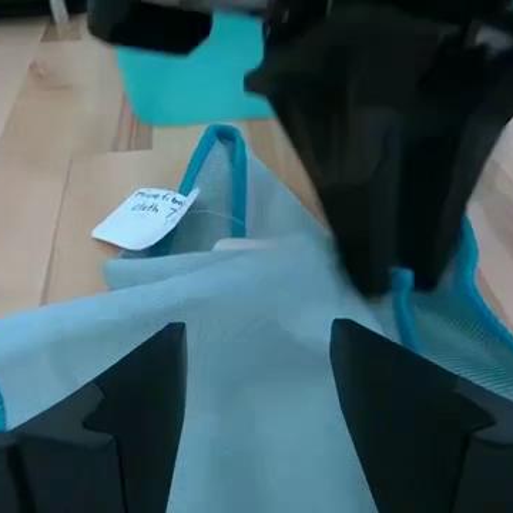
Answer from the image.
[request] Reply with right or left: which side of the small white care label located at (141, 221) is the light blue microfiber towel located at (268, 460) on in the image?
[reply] right
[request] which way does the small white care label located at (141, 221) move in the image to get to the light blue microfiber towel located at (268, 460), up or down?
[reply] down
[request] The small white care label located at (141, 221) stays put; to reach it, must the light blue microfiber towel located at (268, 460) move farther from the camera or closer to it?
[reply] farther
